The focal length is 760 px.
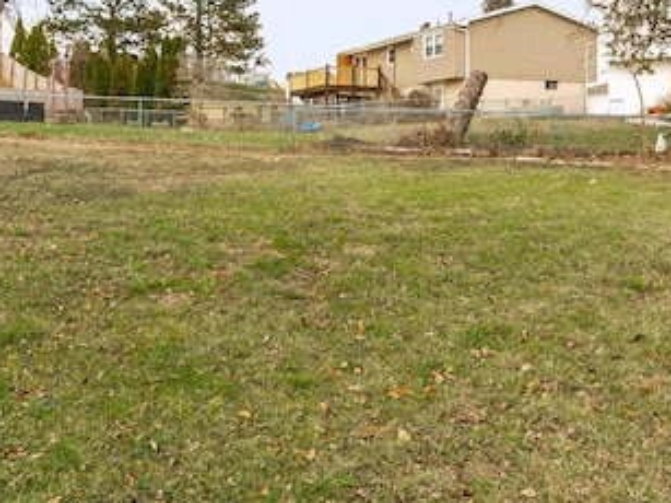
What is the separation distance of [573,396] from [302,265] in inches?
95.4

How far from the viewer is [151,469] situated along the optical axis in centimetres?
322

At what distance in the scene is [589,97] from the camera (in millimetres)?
32505

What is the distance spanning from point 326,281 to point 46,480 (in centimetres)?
279

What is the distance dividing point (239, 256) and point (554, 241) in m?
2.80

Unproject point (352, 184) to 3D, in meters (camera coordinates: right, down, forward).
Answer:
(0.22, -0.89, 9.98)

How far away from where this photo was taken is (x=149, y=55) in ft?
94.7

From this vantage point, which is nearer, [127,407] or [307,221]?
[127,407]

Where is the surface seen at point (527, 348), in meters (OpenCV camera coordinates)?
(1.10, 0.55, 4.57)

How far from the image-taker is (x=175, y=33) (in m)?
37.2

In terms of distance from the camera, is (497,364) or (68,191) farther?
(68,191)

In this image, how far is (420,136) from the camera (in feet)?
52.7

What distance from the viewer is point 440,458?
3466 millimetres

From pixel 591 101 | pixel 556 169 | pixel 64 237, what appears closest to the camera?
pixel 64 237

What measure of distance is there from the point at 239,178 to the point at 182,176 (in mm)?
812

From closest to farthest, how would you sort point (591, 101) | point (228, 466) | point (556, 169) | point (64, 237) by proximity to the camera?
point (228, 466) → point (64, 237) → point (556, 169) → point (591, 101)

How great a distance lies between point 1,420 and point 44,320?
1139 mm

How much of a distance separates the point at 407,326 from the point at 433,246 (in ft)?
6.21

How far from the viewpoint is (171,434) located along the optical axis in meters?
3.47

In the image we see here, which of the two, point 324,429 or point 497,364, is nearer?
point 324,429

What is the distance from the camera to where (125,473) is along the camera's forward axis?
3.17 m

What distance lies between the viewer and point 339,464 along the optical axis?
11.0 feet

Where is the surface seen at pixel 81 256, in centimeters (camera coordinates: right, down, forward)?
(-193, 3, 575)
